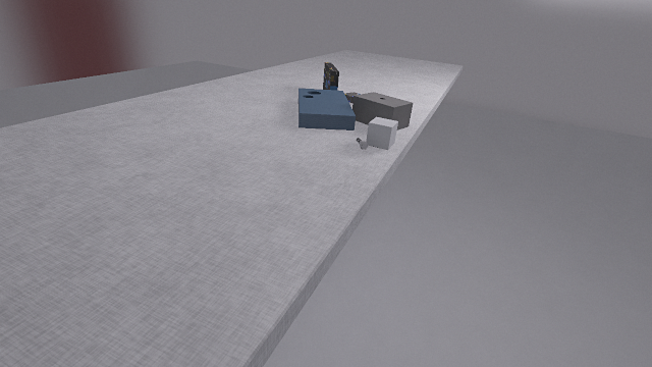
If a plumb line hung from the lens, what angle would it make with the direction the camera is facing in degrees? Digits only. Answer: 63
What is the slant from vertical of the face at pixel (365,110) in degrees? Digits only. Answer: 0
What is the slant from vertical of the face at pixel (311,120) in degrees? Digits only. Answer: 0
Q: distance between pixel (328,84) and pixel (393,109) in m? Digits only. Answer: 0.28
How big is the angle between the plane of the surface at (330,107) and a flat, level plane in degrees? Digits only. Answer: 0
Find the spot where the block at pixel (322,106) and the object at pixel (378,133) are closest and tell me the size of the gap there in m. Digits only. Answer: 0.05
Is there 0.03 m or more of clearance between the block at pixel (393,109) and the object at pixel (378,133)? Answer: yep
